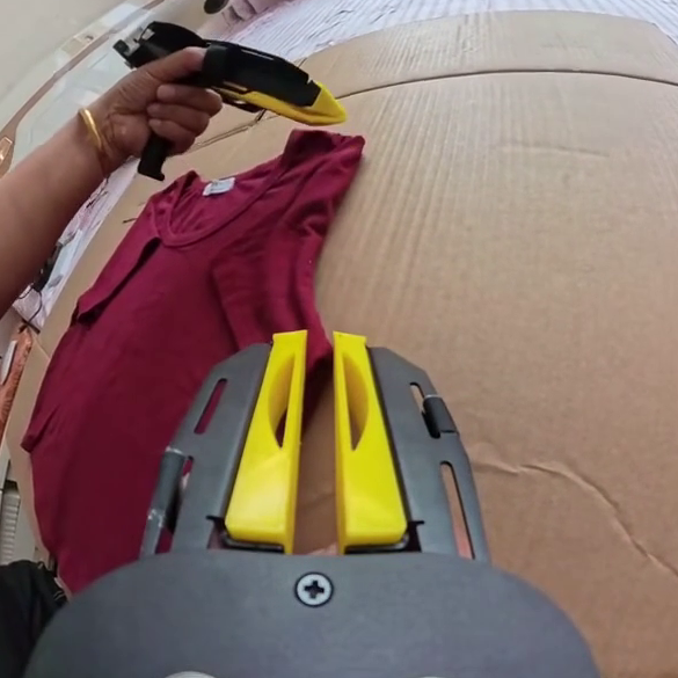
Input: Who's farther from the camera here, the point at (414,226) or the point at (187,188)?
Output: the point at (187,188)
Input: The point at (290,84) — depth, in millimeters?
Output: approximately 222 mm
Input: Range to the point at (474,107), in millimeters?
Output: approximately 336 mm
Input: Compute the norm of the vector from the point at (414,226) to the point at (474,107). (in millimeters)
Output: approximately 220 mm
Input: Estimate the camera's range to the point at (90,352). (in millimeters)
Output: approximately 474 mm
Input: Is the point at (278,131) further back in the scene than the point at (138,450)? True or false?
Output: true
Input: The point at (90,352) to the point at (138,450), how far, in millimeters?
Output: approximately 279 mm
